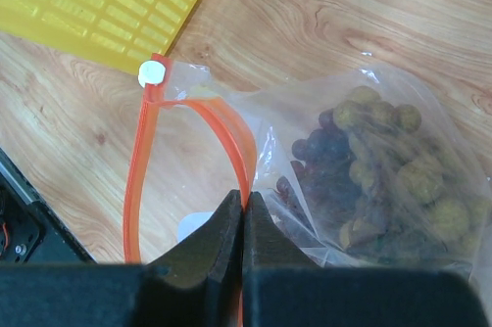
The physical width of the small brown ball at (407, 116) comes out to 2.2 cm.
